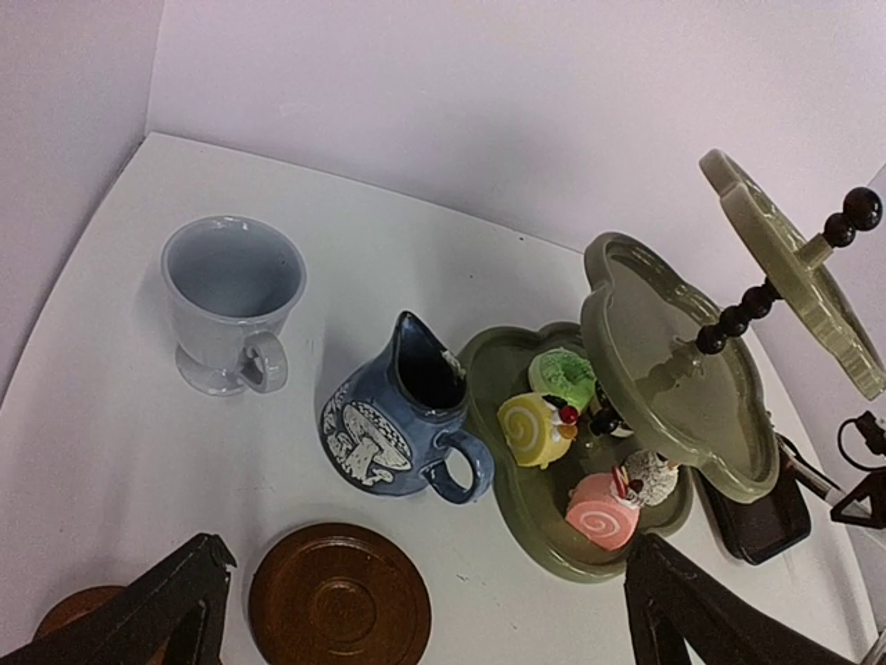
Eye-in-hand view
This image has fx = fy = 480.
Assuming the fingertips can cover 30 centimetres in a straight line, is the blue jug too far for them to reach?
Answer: Nope.
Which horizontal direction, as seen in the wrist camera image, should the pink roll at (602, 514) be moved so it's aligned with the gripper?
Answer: Left.
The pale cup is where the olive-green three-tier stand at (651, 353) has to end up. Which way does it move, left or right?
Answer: Left.
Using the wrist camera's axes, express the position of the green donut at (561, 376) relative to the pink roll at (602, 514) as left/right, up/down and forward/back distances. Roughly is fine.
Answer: Left: 1 centimetre, up: 10 centimetres, forward: 9 centimetres.
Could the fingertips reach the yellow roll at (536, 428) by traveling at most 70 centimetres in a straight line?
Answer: Yep.
